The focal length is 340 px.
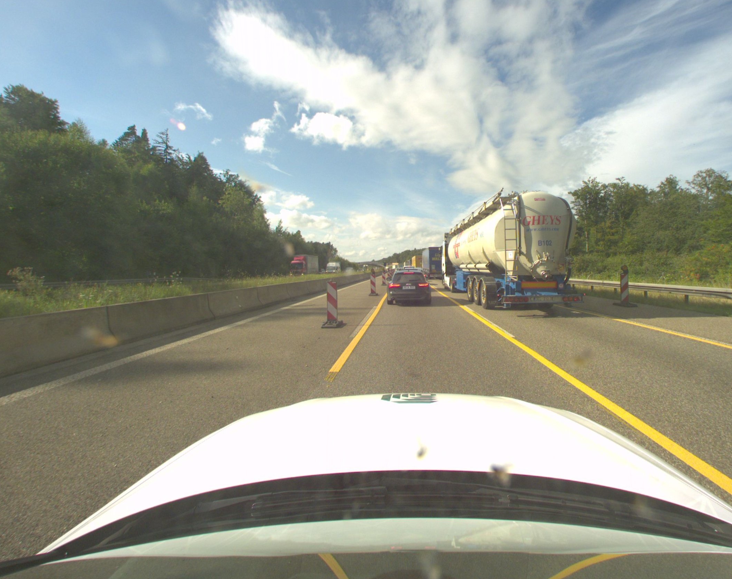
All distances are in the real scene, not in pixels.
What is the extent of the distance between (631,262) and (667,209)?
4637 cm

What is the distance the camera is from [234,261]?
56435mm

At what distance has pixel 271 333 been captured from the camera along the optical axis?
8400 millimetres

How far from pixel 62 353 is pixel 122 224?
106ft

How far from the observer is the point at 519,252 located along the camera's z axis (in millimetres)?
9243

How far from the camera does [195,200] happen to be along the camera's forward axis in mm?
49232

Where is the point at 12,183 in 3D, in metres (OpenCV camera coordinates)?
(-25.87, -7.90, 27.67)

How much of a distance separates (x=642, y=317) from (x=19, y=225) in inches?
1615

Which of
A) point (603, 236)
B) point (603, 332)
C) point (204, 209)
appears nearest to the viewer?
point (603, 332)

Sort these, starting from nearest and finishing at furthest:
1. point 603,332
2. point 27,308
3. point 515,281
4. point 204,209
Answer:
point 27,308 < point 603,332 < point 515,281 < point 204,209

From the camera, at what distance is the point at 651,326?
736 cm

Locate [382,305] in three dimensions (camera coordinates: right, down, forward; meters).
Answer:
(0.78, 0.62, 13.99)

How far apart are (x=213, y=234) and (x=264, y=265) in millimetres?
14288

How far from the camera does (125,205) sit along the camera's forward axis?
1355 inches

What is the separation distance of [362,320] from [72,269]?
1326 inches

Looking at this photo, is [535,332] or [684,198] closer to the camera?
[535,332]

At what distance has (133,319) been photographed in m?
8.35

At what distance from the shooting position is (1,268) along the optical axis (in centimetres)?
2657

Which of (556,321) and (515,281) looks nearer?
(556,321)

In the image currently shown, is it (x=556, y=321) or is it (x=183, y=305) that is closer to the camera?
(x=556, y=321)

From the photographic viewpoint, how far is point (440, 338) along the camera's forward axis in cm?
708

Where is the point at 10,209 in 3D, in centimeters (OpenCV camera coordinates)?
(-2336, -535, 2496)

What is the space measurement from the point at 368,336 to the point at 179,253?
42618 millimetres
